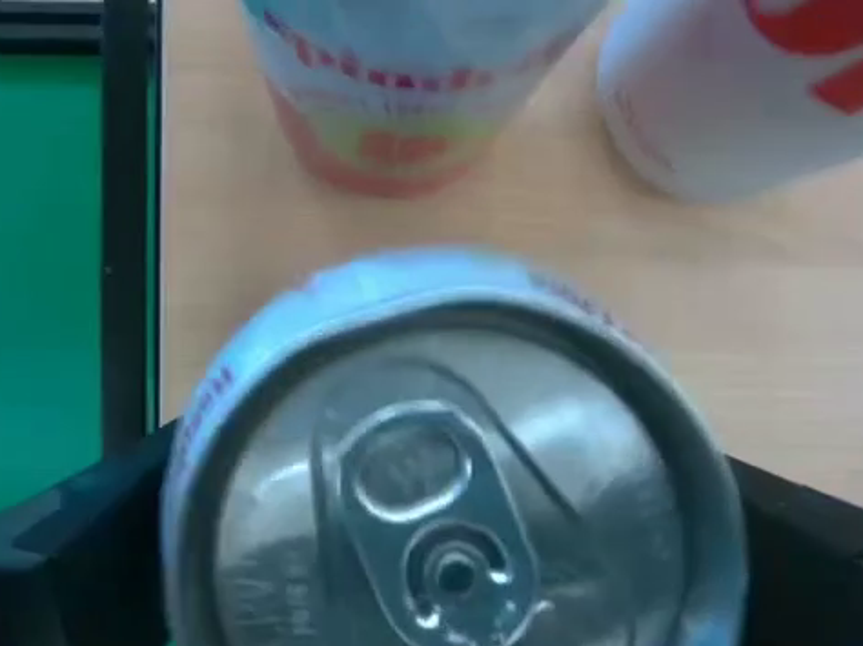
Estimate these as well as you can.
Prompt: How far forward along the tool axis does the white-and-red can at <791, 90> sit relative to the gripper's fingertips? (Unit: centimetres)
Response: ~2.0 cm

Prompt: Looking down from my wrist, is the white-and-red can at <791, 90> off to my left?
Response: no

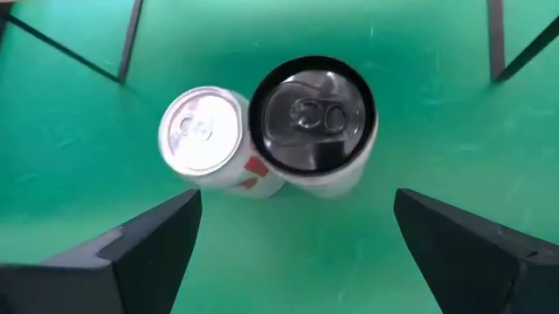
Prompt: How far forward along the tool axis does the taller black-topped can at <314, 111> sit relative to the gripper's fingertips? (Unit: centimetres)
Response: ~2.9 cm

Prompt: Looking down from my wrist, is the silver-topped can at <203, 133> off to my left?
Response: yes

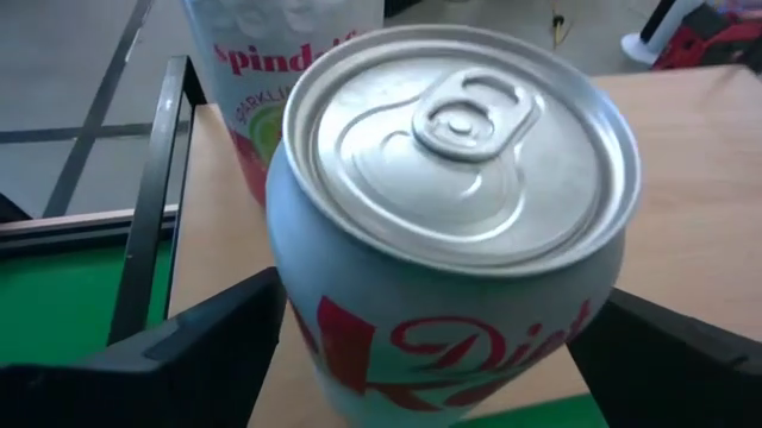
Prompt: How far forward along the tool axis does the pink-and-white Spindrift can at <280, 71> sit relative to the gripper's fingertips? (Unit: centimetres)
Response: ~2.7 cm

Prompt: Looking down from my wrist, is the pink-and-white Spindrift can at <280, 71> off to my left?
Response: yes

